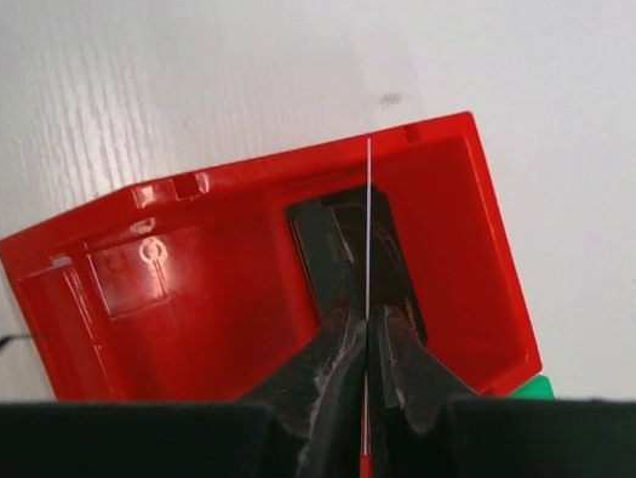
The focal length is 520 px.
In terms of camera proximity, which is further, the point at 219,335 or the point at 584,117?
the point at 584,117

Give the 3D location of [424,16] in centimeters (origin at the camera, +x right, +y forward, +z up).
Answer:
(6.4, 30.8, 13.3)

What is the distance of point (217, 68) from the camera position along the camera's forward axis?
25.4 cm

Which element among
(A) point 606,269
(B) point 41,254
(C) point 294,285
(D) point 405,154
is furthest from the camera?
(A) point 606,269

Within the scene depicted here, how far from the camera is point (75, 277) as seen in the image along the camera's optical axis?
179mm

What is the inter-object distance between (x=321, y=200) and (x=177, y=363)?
98 millimetres

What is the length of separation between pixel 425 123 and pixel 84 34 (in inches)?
5.87

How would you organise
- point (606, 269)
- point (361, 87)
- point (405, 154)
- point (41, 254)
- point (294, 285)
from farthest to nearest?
point (606, 269) → point (361, 87) → point (294, 285) → point (405, 154) → point (41, 254)

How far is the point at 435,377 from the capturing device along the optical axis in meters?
0.09

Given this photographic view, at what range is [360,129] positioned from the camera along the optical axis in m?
0.28

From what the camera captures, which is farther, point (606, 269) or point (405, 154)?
point (606, 269)

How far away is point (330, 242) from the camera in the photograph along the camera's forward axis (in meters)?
0.26

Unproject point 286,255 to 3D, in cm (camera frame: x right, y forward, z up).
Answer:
(-1.4, 25.3, -0.8)

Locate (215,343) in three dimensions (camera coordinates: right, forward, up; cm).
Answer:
(-4.5, 23.9, -4.7)

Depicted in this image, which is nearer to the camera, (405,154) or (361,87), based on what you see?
(405,154)

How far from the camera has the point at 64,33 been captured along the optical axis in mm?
230

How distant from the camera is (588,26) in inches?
14.63

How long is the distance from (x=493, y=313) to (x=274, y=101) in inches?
5.79

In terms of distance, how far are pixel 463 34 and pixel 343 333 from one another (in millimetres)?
269

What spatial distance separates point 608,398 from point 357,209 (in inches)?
9.51

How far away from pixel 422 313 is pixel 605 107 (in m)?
0.24

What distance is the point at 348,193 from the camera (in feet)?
0.84

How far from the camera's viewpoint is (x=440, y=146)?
210 mm
